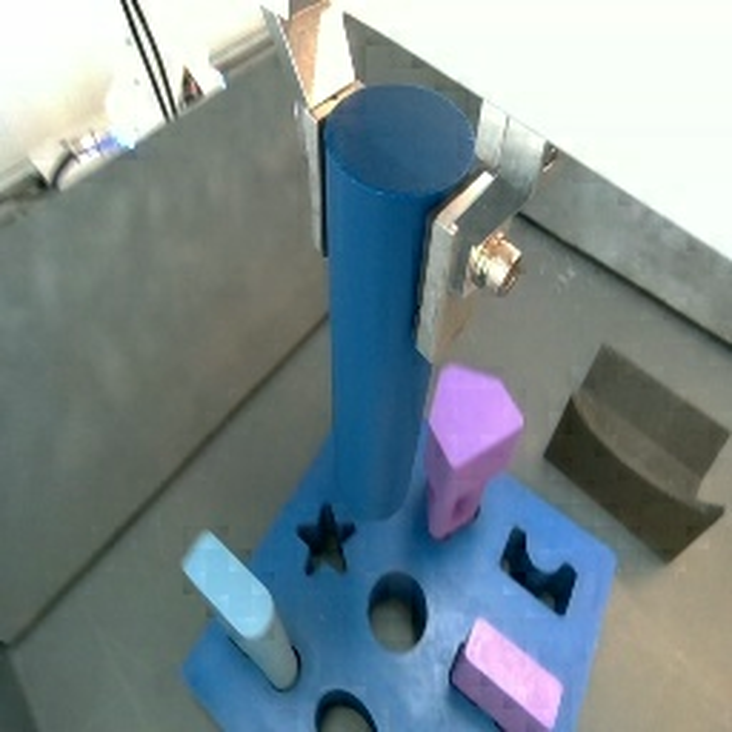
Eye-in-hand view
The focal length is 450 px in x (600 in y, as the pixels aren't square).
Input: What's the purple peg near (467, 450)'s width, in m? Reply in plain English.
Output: The purple peg near (467, 450) has a width of 0.050 m.
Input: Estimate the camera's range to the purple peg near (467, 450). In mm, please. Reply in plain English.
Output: From the lens, the purple peg near (467, 450) is about 261 mm away.
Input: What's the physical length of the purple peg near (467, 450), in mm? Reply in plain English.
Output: The estimated length of the purple peg near (467, 450) is 102 mm.
